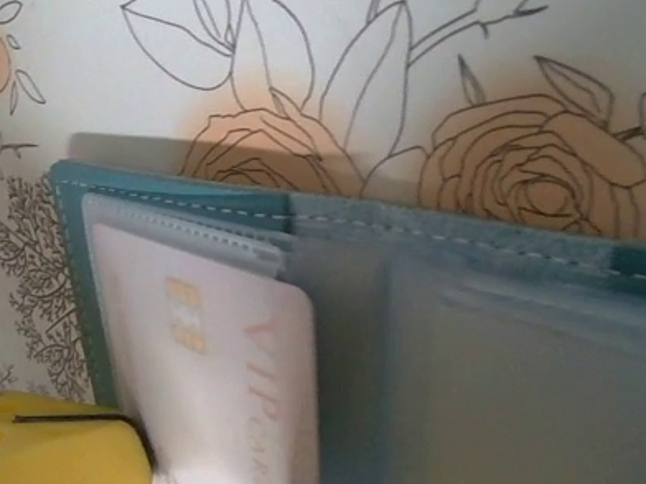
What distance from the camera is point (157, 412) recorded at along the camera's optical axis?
11.8cm

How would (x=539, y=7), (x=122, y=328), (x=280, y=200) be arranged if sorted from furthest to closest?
(x=122, y=328), (x=280, y=200), (x=539, y=7)

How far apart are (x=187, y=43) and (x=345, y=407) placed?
2.38 inches

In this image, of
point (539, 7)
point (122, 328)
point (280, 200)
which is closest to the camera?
point (539, 7)

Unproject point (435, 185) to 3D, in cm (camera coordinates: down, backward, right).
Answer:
(-0.7, -8.1, 1.4)

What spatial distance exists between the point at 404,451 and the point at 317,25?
0.058 meters

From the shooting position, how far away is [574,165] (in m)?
0.071

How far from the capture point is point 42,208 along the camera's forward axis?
5.46 inches

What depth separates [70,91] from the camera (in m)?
0.122

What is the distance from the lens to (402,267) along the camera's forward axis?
8.4cm

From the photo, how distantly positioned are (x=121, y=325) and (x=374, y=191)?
62 mm

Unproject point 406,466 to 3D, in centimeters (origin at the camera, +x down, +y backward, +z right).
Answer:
(3.1, -8.7, 1.1)

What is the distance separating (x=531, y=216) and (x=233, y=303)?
0.044m

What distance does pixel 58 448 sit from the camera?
10.3 cm

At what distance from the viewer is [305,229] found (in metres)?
0.092

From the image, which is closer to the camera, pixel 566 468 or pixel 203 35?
pixel 566 468

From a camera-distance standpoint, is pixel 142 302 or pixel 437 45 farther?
pixel 142 302

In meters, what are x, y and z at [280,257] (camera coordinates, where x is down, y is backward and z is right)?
(0.002, -0.092, -0.006)

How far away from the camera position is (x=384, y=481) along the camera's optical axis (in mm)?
89

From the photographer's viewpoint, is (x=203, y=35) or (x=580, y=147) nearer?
(x=580, y=147)

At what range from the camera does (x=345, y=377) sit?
0.092m

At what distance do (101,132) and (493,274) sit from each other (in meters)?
0.079

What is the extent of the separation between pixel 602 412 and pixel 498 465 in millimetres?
15
